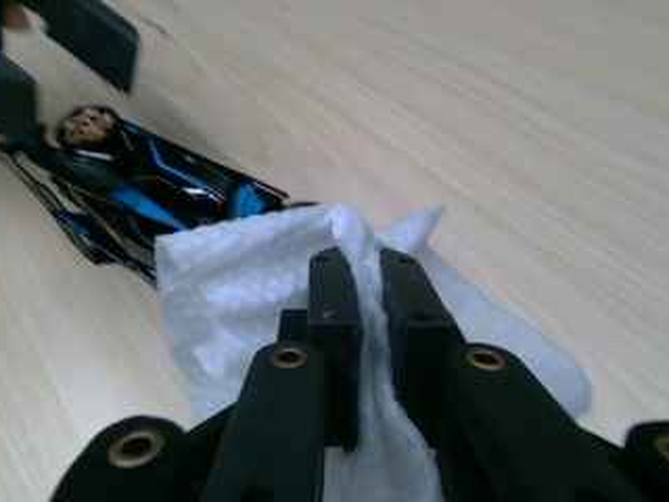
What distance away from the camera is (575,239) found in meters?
0.194

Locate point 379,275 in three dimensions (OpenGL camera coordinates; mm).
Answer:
(9, -5, -94)

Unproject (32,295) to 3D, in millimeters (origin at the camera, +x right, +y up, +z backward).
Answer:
(-129, -19, -188)

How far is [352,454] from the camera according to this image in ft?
0.258

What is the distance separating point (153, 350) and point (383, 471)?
12.3 centimetres

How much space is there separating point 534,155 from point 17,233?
25.0 centimetres

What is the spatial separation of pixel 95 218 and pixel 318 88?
0.500ft

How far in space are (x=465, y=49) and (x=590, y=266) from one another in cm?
16.2

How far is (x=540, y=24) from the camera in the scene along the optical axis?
11.50 inches

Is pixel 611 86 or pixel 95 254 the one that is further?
pixel 611 86

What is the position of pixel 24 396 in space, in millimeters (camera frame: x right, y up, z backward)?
(-115, -54, -162)

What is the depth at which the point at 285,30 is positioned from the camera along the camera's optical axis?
0.303m

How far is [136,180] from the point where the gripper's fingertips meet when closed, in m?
0.078

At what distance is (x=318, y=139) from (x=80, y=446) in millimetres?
172

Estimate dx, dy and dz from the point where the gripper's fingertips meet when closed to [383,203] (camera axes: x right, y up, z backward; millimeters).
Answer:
(18, 28, -97)

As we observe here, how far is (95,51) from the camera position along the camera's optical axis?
16.4cm

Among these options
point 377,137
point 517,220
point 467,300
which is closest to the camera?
point 467,300

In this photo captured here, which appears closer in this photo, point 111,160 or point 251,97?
point 111,160

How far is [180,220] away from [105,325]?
7.9cm

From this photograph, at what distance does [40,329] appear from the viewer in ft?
0.585

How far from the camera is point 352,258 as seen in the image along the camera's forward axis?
0.300 feet

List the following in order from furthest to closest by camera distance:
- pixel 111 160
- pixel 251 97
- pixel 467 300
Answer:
pixel 251 97, pixel 467 300, pixel 111 160

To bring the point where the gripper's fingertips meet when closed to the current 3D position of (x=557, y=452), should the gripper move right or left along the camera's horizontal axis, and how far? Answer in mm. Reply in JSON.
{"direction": "right", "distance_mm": 20}

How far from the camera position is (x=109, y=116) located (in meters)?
0.150

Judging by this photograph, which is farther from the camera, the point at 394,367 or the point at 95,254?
the point at 95,254

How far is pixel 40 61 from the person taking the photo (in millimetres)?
294

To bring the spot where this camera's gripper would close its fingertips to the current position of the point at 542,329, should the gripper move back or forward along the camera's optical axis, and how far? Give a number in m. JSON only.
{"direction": "forward", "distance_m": 0.059}
